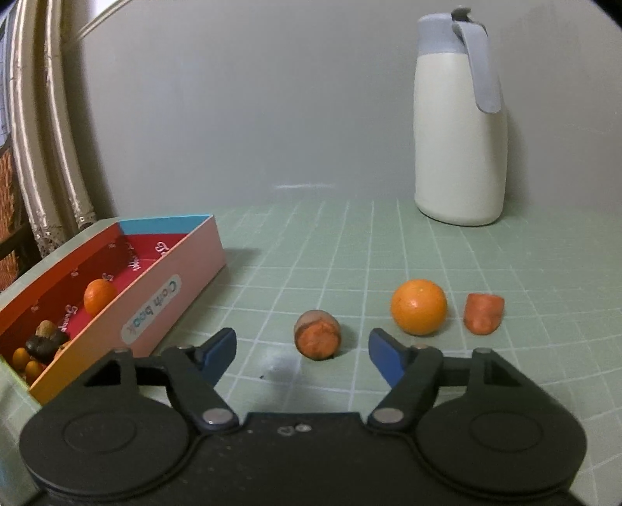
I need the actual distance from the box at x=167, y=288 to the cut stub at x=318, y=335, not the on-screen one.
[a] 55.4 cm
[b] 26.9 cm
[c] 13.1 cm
c
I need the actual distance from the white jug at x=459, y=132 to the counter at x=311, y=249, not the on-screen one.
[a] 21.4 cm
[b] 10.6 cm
a
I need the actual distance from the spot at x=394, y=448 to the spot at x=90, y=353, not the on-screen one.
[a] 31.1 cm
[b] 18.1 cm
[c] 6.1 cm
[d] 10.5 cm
b
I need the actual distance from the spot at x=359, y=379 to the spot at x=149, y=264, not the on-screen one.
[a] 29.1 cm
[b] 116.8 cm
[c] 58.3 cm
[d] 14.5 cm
a
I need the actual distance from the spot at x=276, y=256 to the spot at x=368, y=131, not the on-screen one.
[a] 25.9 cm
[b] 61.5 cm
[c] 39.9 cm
a
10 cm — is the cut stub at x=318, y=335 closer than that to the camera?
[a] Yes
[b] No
b
